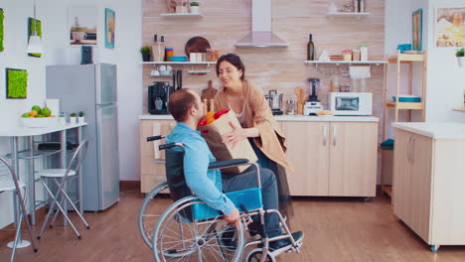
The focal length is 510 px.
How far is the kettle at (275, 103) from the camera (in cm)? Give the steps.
Endpoints: (274, 89), (274, 115)
Physical size ≈ 27.6 cm
Size in the image = 115 - 89 = 26 px
Distance from the camera = focal length · physical size / size in the image = 510 · 27.6 / 26 = 541.4 cm
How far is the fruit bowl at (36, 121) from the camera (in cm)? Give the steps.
Endpoints: (20, 122), (57, 121)
Physical size ≈ 29.3 cm
Size in the image = √((57 - 20)² + (122 - 121)²) = 37 px
Distance from the camera = focal length · physical size / size in the image = 510 · 29.3 / 37 = 403.9 cm
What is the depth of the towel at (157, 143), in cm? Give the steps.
Endpoints: (156, 122), (156, 159)
Physical size ≈ 37.8 cm
Size in the image = 159 - 122 = 37 px
Distance from the camera = focal length · physical size / size in the image = 510 · 37.8 / 37 = 521.0 cm
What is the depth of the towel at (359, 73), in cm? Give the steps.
Endpoints: (348, 72), (370, 72)
Physical size ≈ 23.2 cm
Size in the image = 370 - 348 = 22 px
Distance from the camera = focal length · physical size / size in the image = 510 · 23.2 / 22 = 537.8 cm
